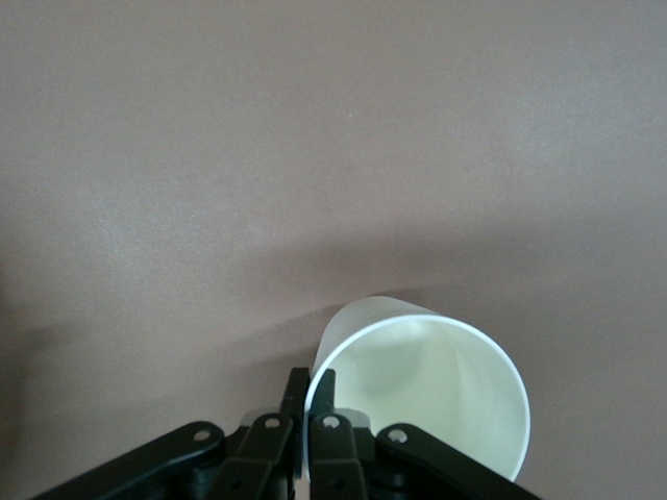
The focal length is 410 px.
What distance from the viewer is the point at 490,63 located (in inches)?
9.02

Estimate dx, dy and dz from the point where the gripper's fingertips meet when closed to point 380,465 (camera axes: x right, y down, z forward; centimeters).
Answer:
(2.2, -0.6, -5.7)

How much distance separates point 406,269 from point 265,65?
0.448 feet

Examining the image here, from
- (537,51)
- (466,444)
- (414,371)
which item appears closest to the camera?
(466,444)

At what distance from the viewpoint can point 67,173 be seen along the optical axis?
21.2 centimetres

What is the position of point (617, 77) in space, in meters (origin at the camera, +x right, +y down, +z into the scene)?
(0.165, -0.104, 0.236)

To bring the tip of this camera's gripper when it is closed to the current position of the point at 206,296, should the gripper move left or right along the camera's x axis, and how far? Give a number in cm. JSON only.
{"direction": "left", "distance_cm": 6.0}

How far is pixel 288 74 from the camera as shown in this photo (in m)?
0.220

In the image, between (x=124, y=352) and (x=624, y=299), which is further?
(x=624, y=299)

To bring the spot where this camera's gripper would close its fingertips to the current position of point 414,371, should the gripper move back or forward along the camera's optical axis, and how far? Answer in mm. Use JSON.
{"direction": "forward", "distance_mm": 47}

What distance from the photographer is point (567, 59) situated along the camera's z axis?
233 millimetres

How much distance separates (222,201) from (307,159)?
0.052m

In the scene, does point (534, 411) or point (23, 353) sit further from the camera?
point (534, 411)

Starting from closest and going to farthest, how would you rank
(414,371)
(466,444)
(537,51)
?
(466,444) → (414,371) → (537,51)

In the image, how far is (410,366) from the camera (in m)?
0.212

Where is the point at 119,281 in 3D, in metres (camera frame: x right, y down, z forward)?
(-0.117, 0.015, 0.215)

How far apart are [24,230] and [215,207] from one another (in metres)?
0.100

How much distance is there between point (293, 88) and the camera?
22.1cm

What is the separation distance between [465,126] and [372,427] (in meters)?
0.172

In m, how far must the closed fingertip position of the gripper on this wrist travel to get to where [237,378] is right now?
0.073

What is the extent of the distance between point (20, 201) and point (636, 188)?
0.346 meters

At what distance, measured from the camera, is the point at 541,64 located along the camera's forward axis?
0.232m

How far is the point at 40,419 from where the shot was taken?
0.701 ft

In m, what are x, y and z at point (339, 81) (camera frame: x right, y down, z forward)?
(0.001, -0.096, 0.222)

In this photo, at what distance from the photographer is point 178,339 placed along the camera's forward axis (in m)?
0.219

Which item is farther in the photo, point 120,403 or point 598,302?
point 598,302

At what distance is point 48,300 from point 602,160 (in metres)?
0.321
